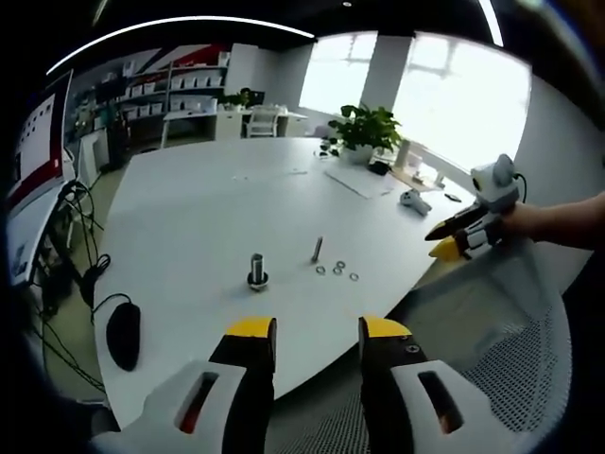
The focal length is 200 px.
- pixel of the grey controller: (414, 201)
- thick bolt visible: yes
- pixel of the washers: (337, 271)
